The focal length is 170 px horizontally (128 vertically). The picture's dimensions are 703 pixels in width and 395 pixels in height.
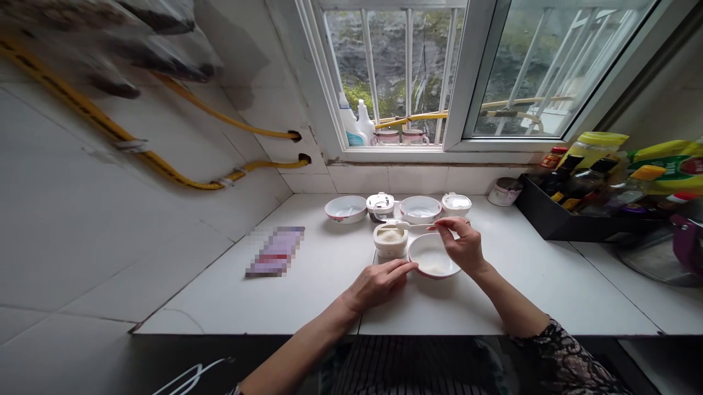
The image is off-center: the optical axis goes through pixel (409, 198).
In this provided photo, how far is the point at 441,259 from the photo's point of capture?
1.265 ft

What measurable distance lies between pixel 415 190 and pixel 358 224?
0.824 ft

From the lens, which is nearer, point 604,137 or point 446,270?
point 446,270

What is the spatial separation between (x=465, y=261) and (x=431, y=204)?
28.6 cm

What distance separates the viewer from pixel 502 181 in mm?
572

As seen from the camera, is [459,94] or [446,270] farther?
[459,94]

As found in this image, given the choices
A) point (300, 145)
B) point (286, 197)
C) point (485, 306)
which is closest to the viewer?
point (485, 306)

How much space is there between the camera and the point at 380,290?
0.275 metres

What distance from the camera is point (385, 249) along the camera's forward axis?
369 millimetres

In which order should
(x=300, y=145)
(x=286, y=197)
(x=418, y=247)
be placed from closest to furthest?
(x=418, y=247), (x=300, y=145), (x=286, y=197)

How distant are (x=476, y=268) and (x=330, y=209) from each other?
41.6cm

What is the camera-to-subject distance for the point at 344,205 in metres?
0.529

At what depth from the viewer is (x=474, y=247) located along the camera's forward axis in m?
0.277

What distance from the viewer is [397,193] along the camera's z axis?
0.645 metres

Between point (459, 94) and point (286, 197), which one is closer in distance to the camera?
point (459, 94)

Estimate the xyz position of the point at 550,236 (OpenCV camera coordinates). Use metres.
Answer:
(0.363, 0.131, 0.444)

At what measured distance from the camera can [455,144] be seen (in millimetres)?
534

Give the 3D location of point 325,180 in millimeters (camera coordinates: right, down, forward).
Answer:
(-296, -85, 612)

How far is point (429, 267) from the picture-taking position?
0.367 meters

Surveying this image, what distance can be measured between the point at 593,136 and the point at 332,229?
756 millimetres

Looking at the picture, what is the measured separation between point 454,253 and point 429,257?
12.5 centimetres

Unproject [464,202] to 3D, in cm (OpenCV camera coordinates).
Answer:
(15.0, 1.2, 46.8)

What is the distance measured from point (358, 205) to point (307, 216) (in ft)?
0.523
